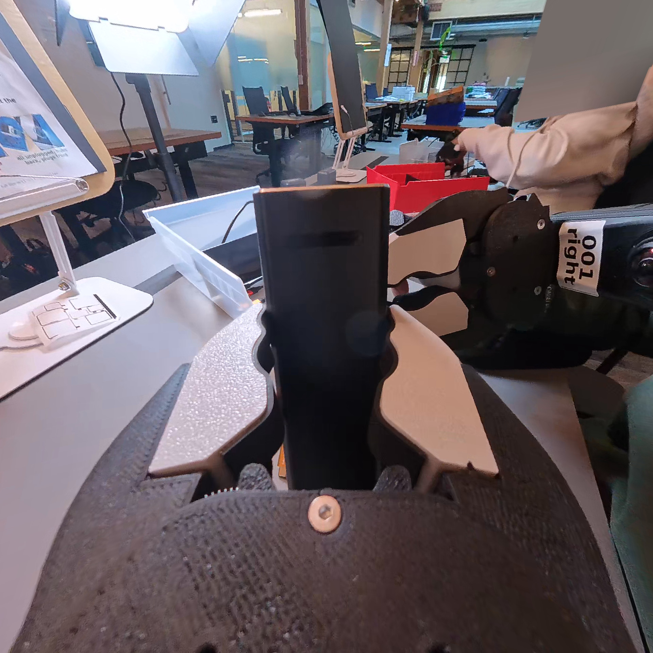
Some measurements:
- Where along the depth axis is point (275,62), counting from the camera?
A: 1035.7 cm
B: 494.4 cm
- B
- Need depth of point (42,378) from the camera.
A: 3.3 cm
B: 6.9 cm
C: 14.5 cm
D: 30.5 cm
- D
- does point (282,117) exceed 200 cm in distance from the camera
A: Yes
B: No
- A
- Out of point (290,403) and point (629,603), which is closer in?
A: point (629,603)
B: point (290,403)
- B
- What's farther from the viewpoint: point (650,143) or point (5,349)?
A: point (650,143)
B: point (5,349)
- A
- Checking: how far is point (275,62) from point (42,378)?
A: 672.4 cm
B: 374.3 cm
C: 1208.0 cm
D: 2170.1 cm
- A
